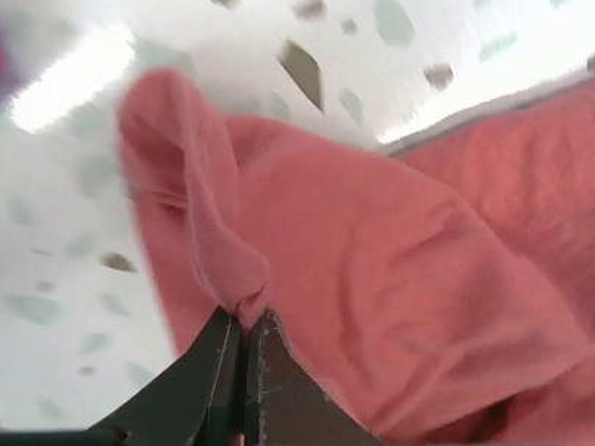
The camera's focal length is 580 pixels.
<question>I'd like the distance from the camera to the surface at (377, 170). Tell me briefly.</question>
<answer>About 21.7 centimeters from the camera.</answer>
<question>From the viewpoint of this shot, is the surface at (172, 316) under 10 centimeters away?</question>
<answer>No</answer>
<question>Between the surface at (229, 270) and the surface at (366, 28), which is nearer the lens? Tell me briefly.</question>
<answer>the surface at (229, 270)</answer>
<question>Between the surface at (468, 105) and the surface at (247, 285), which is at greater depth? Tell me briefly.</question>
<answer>The surface at (468, 105) lies farther out.</answer>
